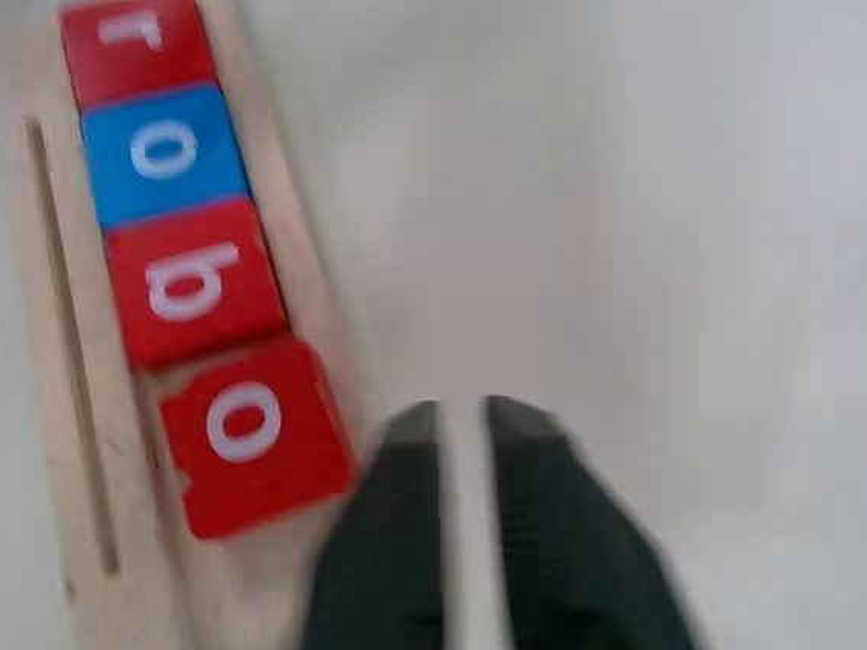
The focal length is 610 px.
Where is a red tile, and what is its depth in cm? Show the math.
Pixel: (196, 288)
Endpoints: (117, 304), (268, 262)
Size in pixels = √((268 - 117)² + (304 - 262)²) = 157 px
Physical size ≈ 3.2 cm
Distance from the camera = focal length × physical size / size in pixels = 610 × 3.2 / 157 = 12.4 cm
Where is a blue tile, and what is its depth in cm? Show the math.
Pixel: (160, 153)
Endpoints: (89, 172), (233, 136)
Size in pixels = √((233 - 89)² + (172 - 136)²) = 148 px
Physical size ≈ 3.2 cm
Distance from the camera = focal length × physical size / size in pixels = 610 × 3.2 / 148 = 13.2 cm
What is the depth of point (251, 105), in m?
0.142
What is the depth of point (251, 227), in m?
0.131
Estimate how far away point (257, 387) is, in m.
0.117
